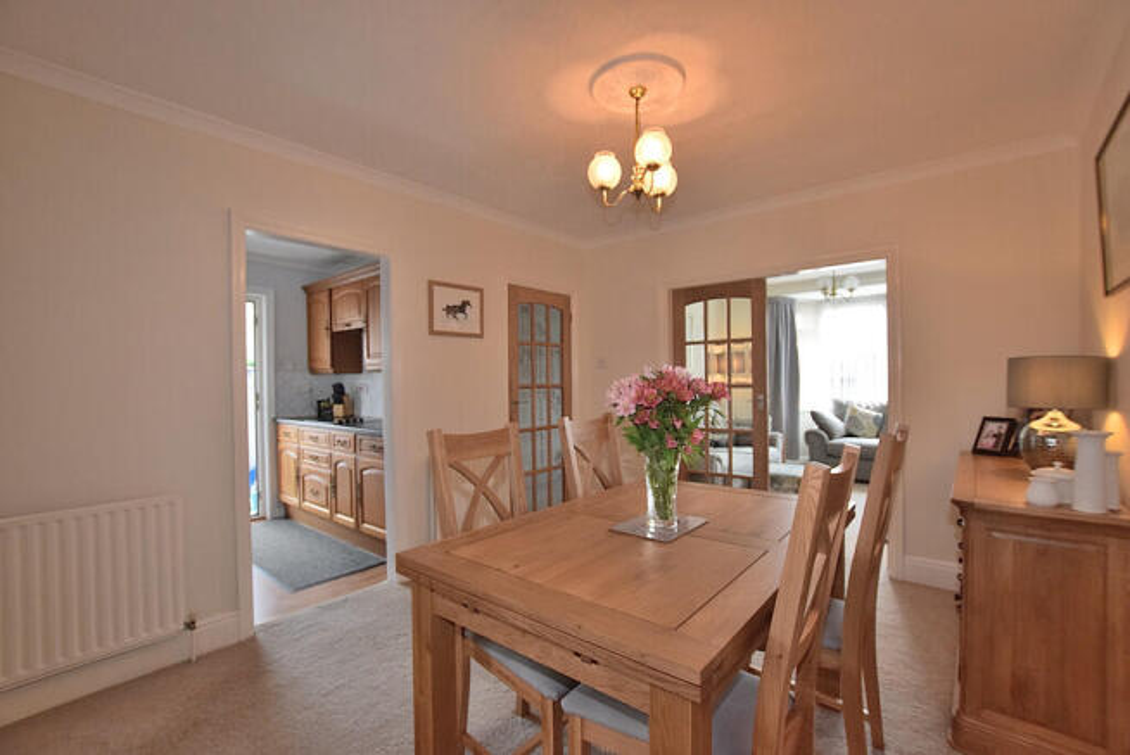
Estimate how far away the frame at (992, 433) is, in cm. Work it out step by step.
Edges: (972, 443), (1016, 443)
True size ~ 22.6 cm
Size in pixels = 1016 - 972 = 44 px
Focal length ~ 470 px
Distance = focal length * true size / size in pixels = 470 * 22.6 / 44 = 241.4 cm
